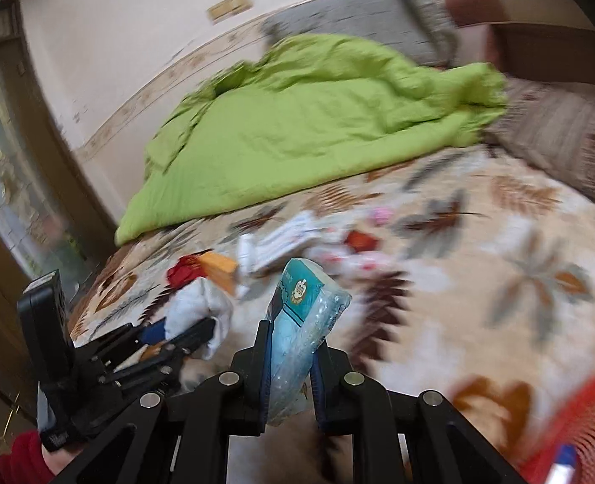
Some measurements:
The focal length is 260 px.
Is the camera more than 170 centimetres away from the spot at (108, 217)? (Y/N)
N
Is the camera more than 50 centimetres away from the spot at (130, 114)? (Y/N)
Y
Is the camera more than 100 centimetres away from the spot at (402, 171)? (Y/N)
N
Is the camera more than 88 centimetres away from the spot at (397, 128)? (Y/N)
N
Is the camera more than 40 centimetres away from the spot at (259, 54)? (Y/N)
Y
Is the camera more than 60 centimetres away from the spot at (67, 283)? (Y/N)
Y
